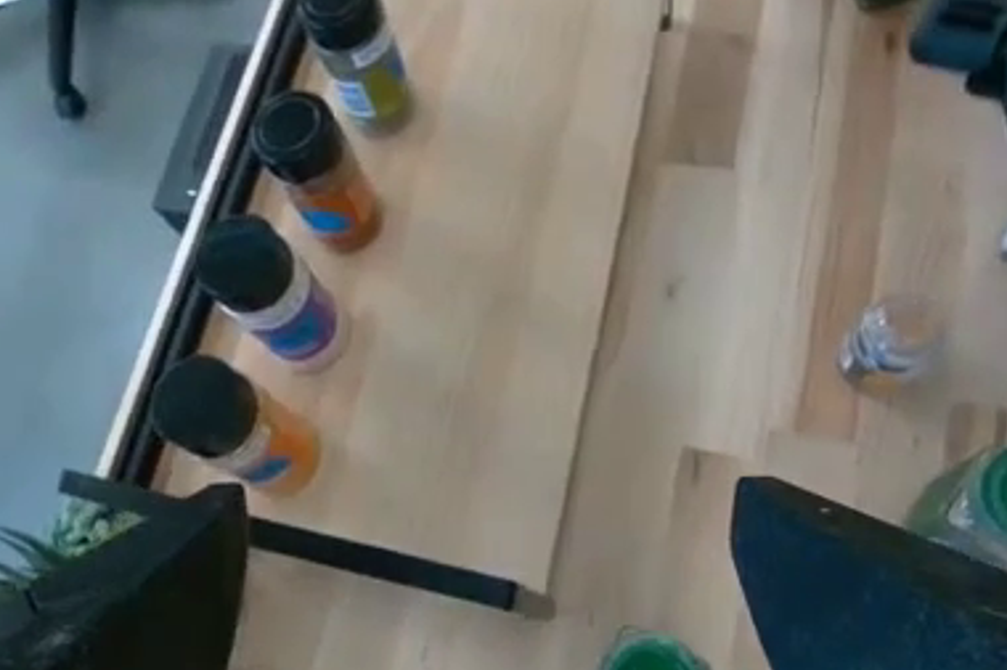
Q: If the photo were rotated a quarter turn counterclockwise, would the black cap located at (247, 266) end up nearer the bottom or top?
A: bottom
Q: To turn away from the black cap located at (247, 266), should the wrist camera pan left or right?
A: right
